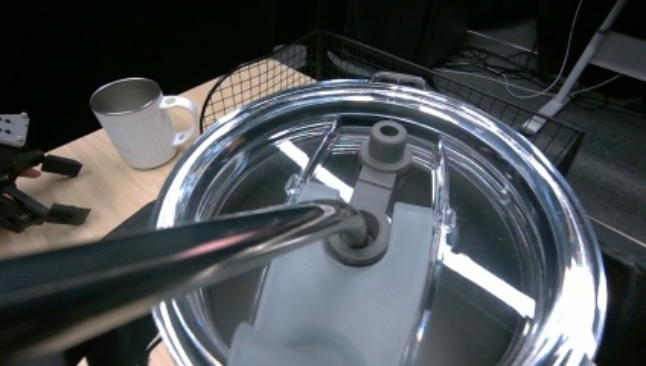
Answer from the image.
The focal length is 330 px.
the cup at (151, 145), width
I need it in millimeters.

103 mm or so.

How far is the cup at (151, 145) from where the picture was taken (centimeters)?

Its depth is about 44.4 cm.

